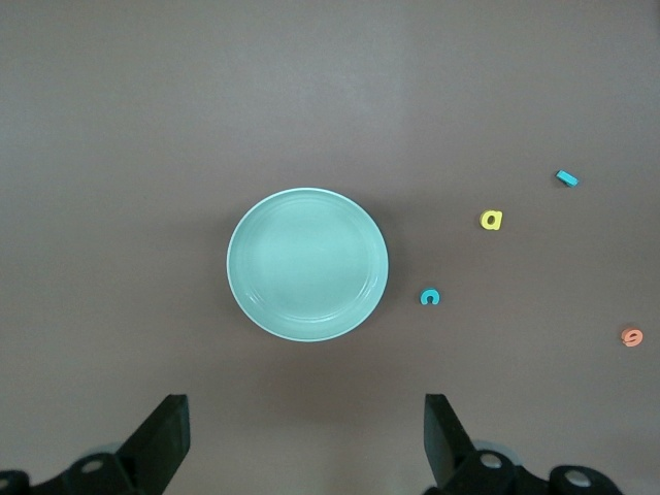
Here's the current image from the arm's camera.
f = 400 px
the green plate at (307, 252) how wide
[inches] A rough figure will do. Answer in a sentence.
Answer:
The real-world width of the green plate at (307, 252) is close to 8 inches.
